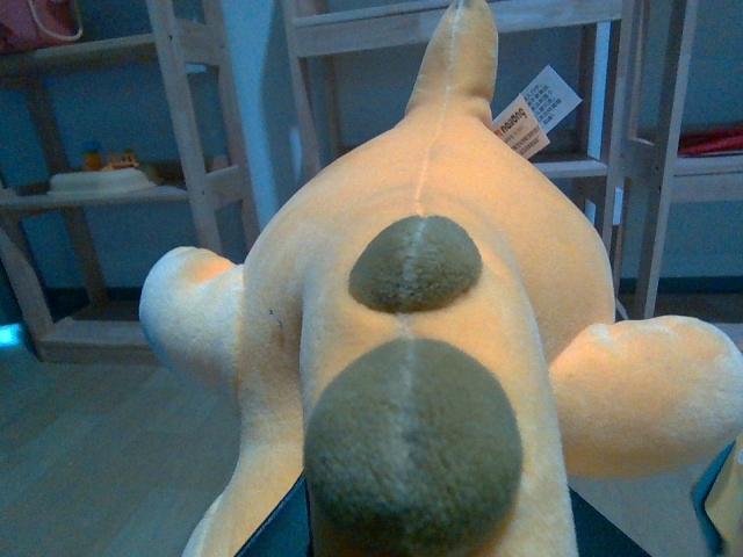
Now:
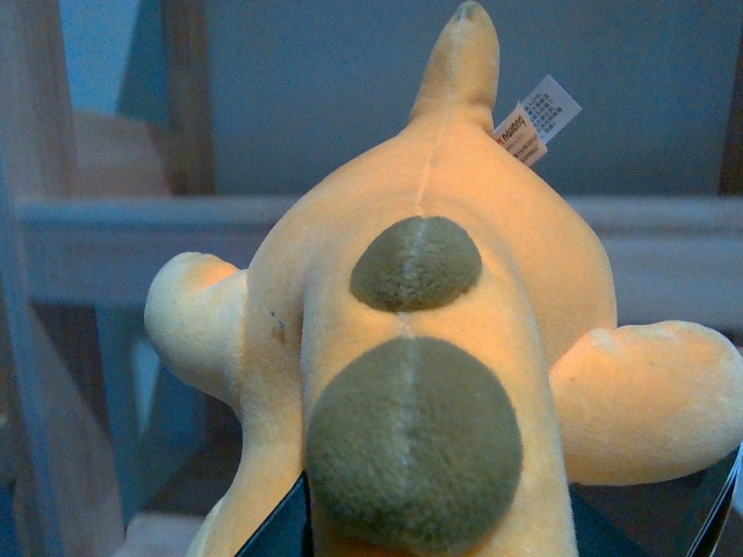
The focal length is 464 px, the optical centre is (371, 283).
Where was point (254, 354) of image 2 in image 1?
moved
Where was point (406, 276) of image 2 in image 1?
moved
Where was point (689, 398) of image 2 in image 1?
moved
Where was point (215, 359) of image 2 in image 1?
moved
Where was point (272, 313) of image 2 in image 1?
moved
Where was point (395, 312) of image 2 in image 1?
moved
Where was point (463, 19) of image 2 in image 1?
moved
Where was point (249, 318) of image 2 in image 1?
moved
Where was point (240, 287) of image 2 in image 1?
moved
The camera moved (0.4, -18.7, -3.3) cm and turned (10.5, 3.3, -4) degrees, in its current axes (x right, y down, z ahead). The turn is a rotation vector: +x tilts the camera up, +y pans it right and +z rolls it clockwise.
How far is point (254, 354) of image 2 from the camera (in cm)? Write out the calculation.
Match in image 1: it moved, so can't triangulate
Depth by eye ≈ 12.4 cm
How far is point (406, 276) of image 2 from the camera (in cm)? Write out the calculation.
Match in image 1: it moved, so can't triangulate
Depth by eye ≈ 6.7 cm
